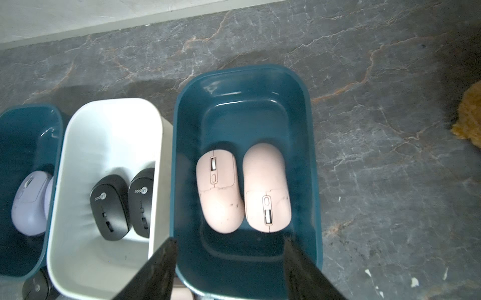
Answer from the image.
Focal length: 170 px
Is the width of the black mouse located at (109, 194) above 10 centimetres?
No
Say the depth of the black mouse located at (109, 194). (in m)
About 0.260 metres
